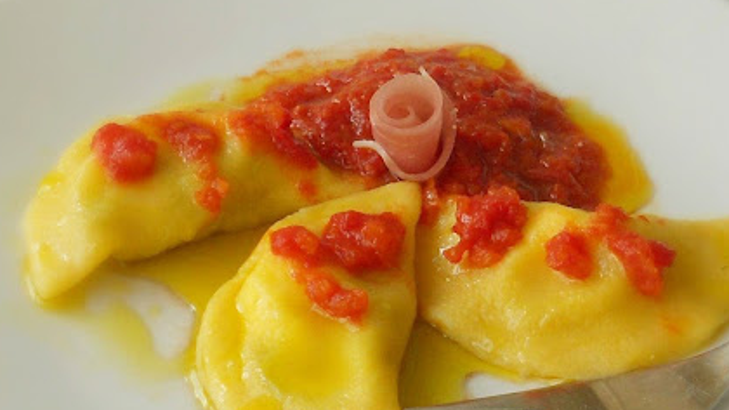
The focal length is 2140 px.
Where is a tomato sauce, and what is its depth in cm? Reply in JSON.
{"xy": [483, 125], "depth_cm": 53.2}
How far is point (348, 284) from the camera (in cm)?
50.5
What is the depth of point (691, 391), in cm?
47.8
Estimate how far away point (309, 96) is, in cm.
55.0
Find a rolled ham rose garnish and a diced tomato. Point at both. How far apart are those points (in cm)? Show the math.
Rolled ham rose garnish: pixel (412, 127), depth ≈ 51.8 cm
Diced tomato: pixel (486, 226), depth ≈ 51.2 cm
Offset in the image plane ≈ 2.9 cm
Depth offset = 51.8 − 51.2 = 0.6 cm
Total distance = √(offset in the image plane² + depth offset²) = √(2.9² + 0.6²) = 3.0 cm
